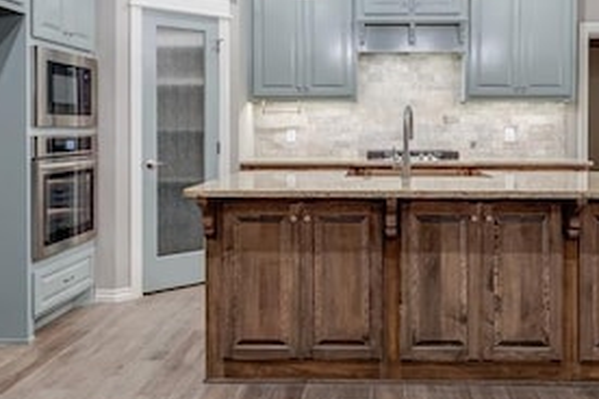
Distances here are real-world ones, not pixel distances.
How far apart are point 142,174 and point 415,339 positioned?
2.47m

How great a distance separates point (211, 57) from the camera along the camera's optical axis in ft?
17.2

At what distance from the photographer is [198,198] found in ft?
10.5

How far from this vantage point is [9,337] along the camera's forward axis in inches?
161

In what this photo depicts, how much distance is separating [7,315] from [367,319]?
6.83 feet

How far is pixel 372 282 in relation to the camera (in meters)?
3.27

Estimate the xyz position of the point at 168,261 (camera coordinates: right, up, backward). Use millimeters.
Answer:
(-929, -428, -5167)

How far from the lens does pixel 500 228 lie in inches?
124

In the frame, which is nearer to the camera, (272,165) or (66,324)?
(66,324)

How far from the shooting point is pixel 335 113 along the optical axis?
238 inches

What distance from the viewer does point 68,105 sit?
437 centimetres

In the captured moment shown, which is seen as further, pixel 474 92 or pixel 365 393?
pixel 474 92

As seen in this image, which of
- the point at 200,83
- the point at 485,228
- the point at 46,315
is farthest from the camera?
the point at 200,83

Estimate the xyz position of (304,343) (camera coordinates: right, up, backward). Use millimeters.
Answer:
(38, -667, -3334)

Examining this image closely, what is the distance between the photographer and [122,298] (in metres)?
4.98

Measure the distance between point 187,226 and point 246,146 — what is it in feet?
3.39

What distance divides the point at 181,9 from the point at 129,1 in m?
0.39

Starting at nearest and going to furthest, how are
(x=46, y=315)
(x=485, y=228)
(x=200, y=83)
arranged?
(x=485, y=228), (x=46, y=315), (x=200, y=83)

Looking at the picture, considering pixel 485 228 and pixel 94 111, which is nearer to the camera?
pixel 485 228

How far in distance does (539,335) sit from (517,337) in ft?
0.33

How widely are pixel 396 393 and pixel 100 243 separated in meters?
2.57

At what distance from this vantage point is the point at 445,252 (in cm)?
321

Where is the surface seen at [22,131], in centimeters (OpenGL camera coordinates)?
(-151, 39, -394)
